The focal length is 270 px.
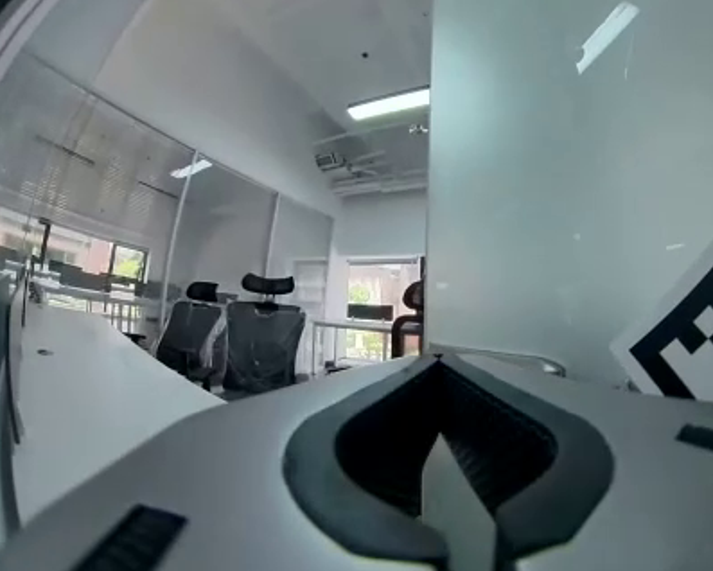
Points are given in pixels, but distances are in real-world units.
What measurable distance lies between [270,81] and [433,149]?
3.90 m

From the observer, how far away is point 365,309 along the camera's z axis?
4403 mm

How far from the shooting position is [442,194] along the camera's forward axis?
33.1 centimetres

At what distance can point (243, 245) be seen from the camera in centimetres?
332.6

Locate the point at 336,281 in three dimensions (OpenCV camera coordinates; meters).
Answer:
(-0.334, -0.072, 4.721)

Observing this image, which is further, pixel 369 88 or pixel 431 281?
pixel 369 88

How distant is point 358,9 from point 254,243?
2880mm

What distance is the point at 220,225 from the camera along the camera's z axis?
9.996ft

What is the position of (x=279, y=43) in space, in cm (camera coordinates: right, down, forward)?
(-108.4, -264.7, 243.8)

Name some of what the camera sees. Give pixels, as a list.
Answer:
- glass door (618, 178)

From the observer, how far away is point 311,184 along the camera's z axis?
4.11m

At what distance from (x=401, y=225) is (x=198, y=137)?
9.879ft

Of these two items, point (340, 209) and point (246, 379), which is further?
point (340, 209)

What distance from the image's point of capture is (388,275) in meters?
4.50

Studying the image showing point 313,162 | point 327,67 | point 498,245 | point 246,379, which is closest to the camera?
point 498,245

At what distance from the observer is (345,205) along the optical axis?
481.0cm

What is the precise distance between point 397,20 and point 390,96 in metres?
0.84

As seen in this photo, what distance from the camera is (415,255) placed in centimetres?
410.4
